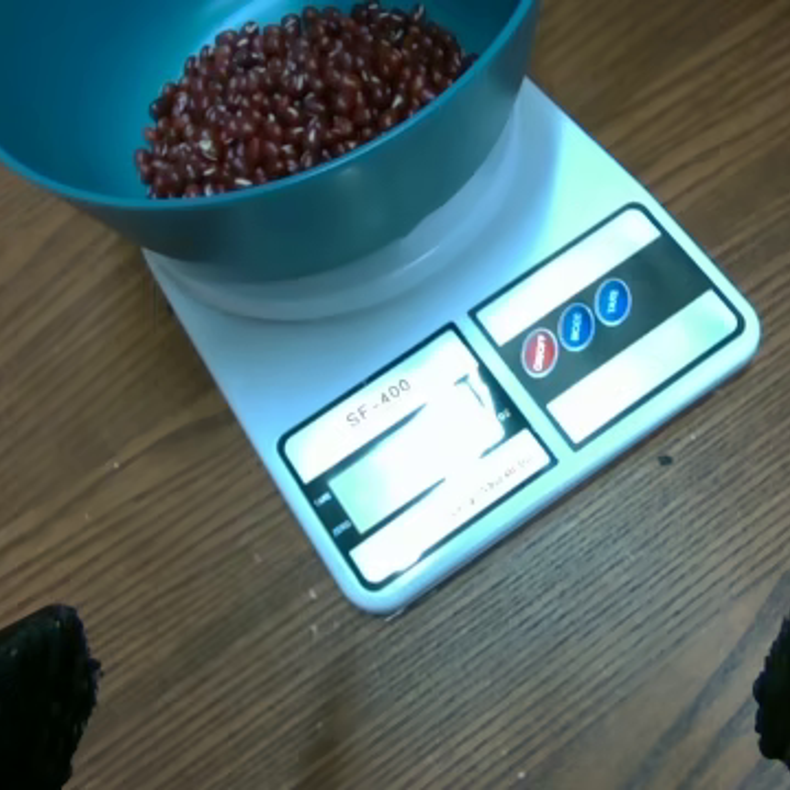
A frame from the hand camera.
Operator: Q: in the gripper's frame, how should the end effector translate to align with the bowl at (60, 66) (cm)? No need to be exact.
Robot: 12 cm to the left and 7 cm up in the gripper's own frame.
Operator: Work out how far the gripper fingertips are from the scale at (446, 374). Measure in cm. No need to be exact.
Robot: Close to 13 cm.
Operator: After a 43 cm push forward along its pointing axis, is the end effector still shy of the bowl?
Robot: no
